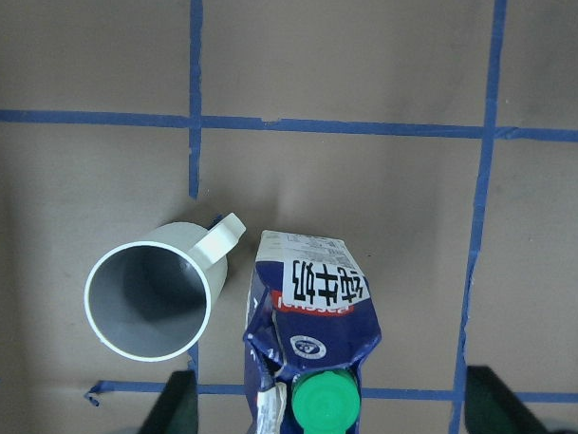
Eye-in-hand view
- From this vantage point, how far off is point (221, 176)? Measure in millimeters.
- around 375 mm
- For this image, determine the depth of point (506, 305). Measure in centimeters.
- around 39.3 cm
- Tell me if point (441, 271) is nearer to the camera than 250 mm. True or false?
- false
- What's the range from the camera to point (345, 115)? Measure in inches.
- around 14.5 in
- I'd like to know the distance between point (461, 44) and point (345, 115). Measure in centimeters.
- around 11.0 cm
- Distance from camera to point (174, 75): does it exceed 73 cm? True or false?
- false
